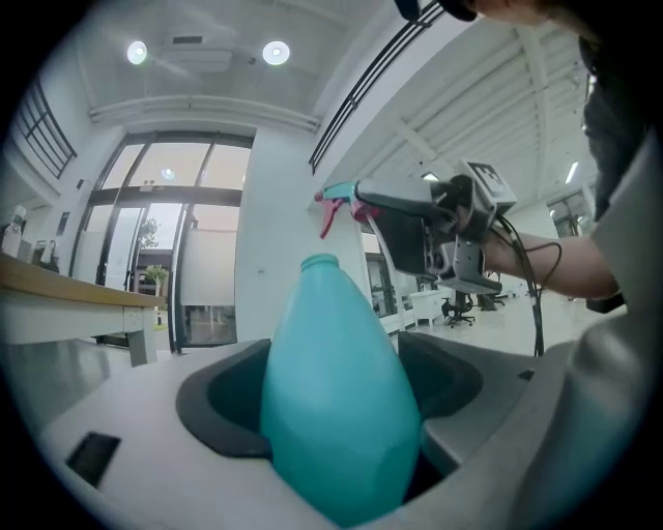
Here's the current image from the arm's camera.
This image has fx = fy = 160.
Question: Tell me how far into the scene the bottle at pixel (337, 404) sits, measured from the camera. (Unit: centimetres) Format: JSON
Answer: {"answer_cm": 4.9}

Question: Okay, how far behind the spot at pixel (303, 345) does the spot at pixel (466, 297) sit (centimetres)? Format: JSON
Answer: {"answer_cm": 225.4}

Question: Give me the range from the camera to the spot at pixel (346, 331). (Unit: centimetres) Format: JSON
Answer: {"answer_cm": 6.9}

Question: How far is the spot at pixel (304, 354) from where the picture was taken (centimetres)? Format: JSON
Answer: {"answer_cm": 6.4}

Question: Compute the depth of the spot at pixel (323, 335) in camera coordinates. (Unit: centimetres) Format: JSON
Answer: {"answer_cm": 6.5}

Question: Between the bottle at pixel (337, 404) and the spot at pixel (300, 330), how far is it (centimetres)? Format: JSON
Answer: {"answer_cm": 3.7}

